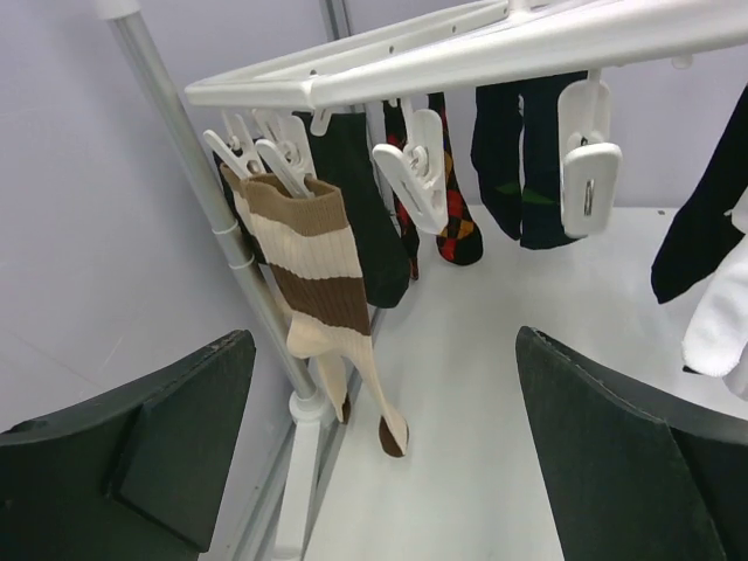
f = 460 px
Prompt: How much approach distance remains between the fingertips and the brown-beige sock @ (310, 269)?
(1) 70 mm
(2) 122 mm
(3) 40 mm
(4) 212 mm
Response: (2)

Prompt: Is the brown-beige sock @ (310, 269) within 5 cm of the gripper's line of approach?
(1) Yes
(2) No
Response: (2)

